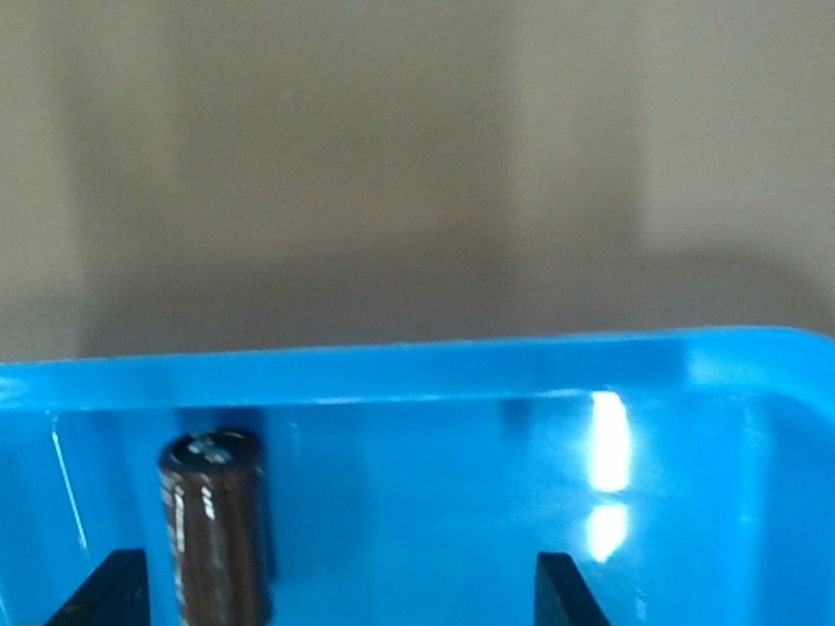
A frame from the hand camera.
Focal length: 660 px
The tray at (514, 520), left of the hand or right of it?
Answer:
right
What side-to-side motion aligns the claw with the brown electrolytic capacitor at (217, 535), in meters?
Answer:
left by 0.036 meters
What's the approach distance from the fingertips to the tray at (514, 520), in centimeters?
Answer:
2.9 centimeters
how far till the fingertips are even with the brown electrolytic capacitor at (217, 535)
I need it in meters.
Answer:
0.020 meters
